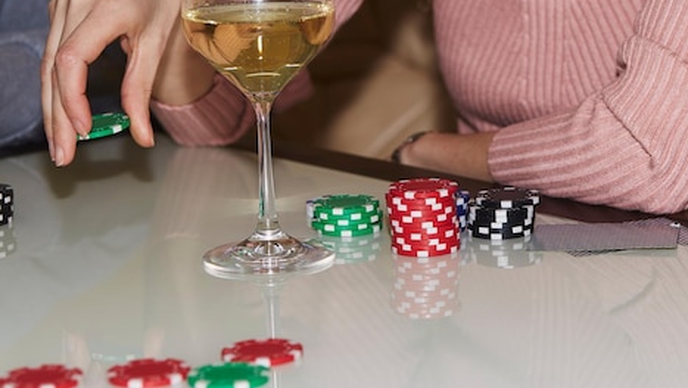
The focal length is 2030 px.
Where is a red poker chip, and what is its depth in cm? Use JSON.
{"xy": [262, 351], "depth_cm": 98.1}
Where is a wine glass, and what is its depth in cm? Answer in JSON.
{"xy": [258, 27], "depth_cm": 111.7}
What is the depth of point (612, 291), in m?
1.085
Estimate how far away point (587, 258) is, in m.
1.145
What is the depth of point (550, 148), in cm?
137.7
